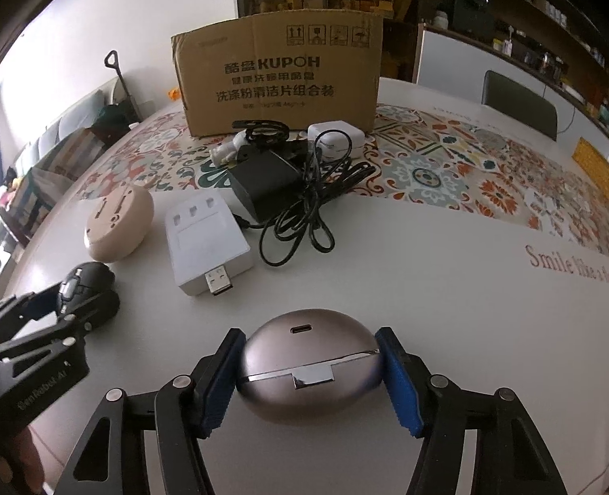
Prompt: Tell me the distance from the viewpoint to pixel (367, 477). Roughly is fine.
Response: Estimated at 7 cm.

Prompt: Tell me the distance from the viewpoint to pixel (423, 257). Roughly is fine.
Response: Estimated at 15 cm.

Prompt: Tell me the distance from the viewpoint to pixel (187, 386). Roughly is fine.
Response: Estimated at 7 cm.

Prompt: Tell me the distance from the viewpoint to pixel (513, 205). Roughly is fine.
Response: Estimated at 19 cm.

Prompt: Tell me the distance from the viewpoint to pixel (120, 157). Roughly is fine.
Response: Estimated at 30 cm.

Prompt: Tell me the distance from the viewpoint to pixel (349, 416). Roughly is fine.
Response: Estimated at 9 cm.

